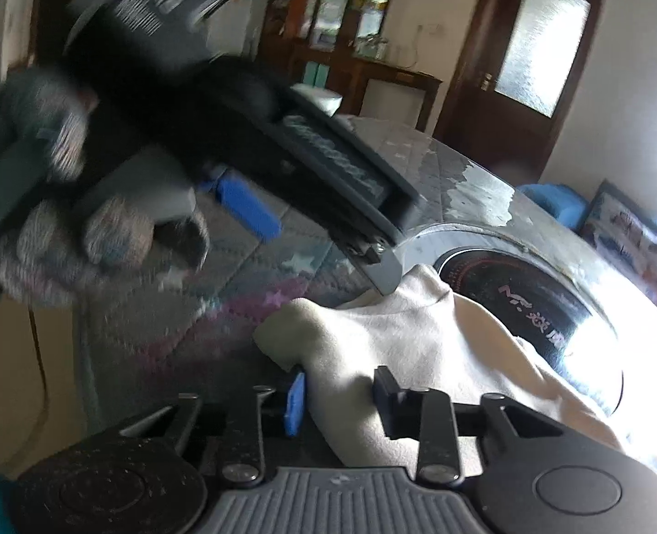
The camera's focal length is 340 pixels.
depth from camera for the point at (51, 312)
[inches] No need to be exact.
7
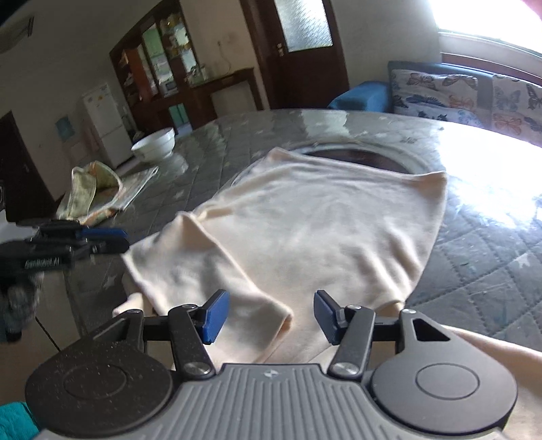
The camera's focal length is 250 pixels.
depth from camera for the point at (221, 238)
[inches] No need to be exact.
11
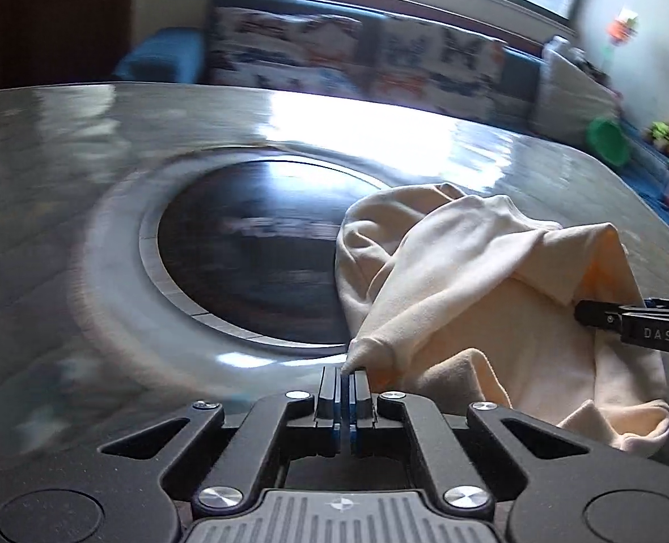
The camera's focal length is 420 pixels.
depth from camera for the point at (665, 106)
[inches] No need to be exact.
70
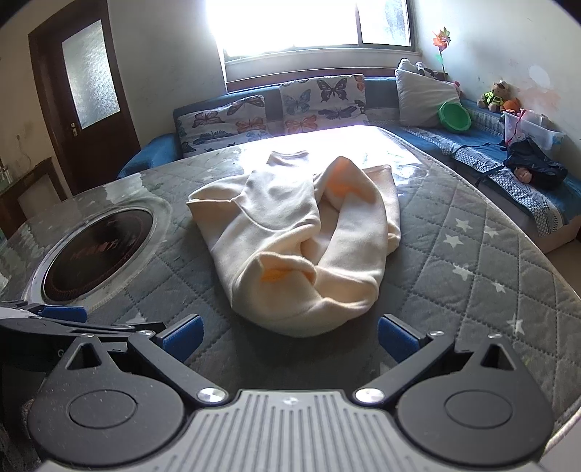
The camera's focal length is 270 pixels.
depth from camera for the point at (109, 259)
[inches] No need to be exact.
12
